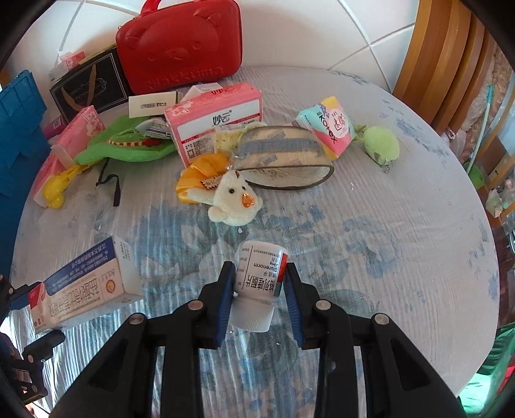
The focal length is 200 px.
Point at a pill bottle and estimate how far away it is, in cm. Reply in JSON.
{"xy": [261, 266], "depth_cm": 10.3}
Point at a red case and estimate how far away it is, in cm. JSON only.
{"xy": [193, 57], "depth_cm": 31.4}
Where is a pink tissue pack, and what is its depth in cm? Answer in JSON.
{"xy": [192, 119], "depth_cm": 18.7}
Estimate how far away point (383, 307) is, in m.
0.169
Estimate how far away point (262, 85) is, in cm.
39.6
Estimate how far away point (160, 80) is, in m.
0.349
